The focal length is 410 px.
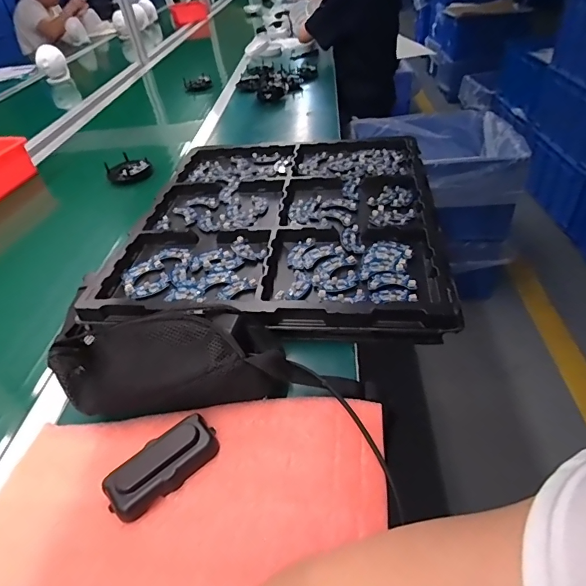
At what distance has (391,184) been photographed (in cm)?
76.0

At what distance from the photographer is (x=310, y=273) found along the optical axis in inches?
24.24

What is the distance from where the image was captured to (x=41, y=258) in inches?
39.95

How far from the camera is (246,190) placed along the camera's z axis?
80.5 cm

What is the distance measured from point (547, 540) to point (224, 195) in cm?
72.3

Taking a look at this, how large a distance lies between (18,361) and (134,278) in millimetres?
654

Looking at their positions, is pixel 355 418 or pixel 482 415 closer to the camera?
pixel 355 418

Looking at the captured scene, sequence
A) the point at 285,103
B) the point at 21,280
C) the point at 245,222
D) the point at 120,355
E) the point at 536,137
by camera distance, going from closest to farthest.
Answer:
the point at 120,355 → the point at 245,222 → the point at 21,280 → the point at 285,103 → the point at 536,137

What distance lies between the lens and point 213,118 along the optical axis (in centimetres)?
122.0

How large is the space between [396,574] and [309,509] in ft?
0.512

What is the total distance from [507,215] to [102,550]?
1.432 m

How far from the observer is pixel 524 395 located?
4.309ft

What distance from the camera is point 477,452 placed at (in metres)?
1.254

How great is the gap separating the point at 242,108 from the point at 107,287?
0.892 metres

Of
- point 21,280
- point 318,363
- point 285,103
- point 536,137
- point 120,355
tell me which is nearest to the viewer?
point 120,355

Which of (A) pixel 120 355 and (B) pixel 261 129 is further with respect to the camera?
(B) pixel 261 129

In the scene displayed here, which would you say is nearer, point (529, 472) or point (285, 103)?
point (529, 472)

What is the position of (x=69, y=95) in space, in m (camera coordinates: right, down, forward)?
(-1.026, -0.910, 1.890)

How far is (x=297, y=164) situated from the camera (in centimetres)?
85.9

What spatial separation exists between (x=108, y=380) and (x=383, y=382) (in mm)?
1035

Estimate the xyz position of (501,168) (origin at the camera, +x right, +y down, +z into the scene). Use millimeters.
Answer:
(642, -383, 1247)

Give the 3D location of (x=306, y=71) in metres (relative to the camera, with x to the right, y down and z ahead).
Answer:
(0.051, -0.813, 1.486)

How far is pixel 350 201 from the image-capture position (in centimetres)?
73.6
